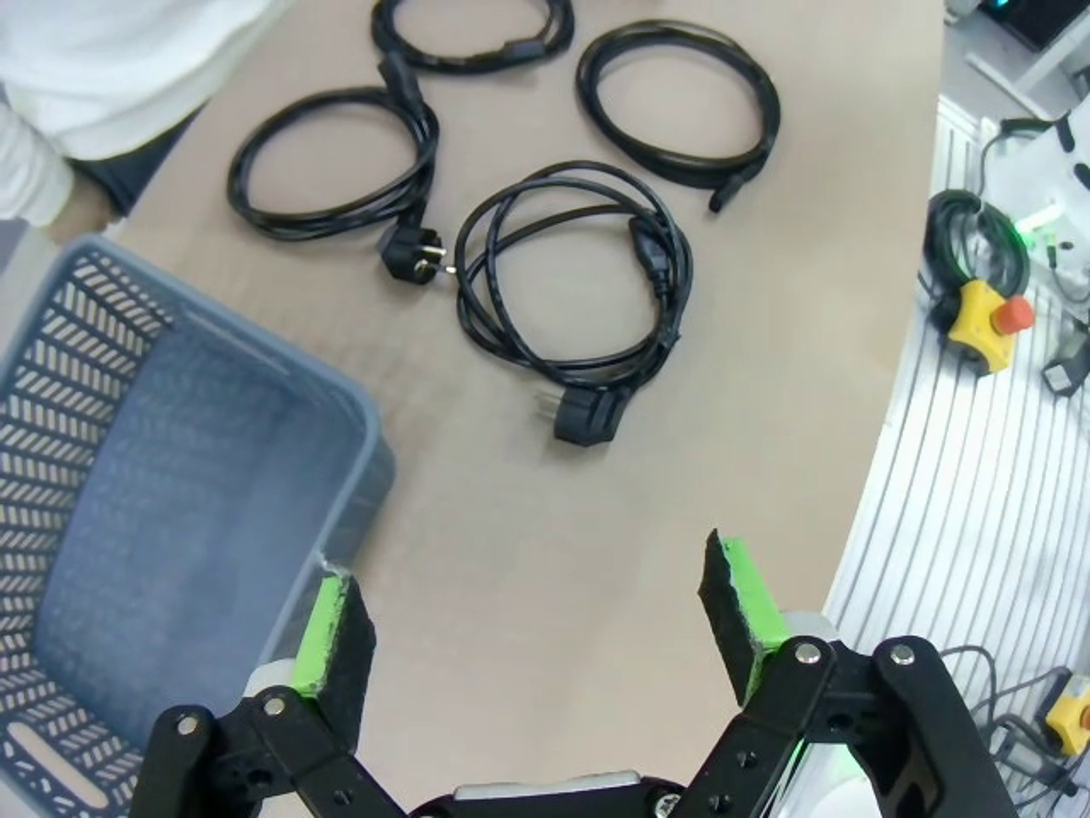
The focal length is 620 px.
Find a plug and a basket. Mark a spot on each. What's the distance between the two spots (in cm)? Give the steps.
Plug: pixel (411, 251), depth ≈ 37.6 cm
Basket: pixel (191, 464), depth ≈ 36.6 cm
Gap across the image ≈ 20.4 cm
Depth gap = 37.6 − 36.6 = 1.0 cm
Total distance = √(gap across the image² + depth gap²) = √(20.4² + 1.0²) = 20.4 cm
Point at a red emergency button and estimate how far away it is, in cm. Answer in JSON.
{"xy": [1012, 316], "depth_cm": 50.7}
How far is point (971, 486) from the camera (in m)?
0.567
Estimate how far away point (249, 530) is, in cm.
36.2
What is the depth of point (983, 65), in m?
1.205
